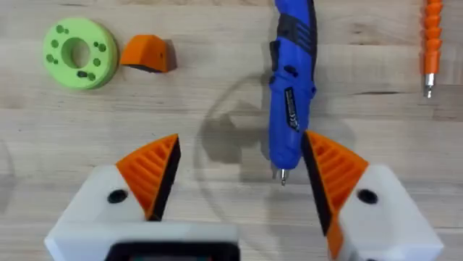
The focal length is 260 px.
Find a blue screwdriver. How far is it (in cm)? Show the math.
Position in the image: (293, 48)
Edge pixels: (271, 92), (314, 93)
Span in pixels = sqrt((314 - 271)^2 + (93 - 92)^2) = 43 px
Real span: about 5.1 cm
Depth = focal length * real span / span in pixels = 260 * 5.1 / 43 = 30.8 cm
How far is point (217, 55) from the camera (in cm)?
34.1
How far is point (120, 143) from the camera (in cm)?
36.1
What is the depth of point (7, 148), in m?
0.371
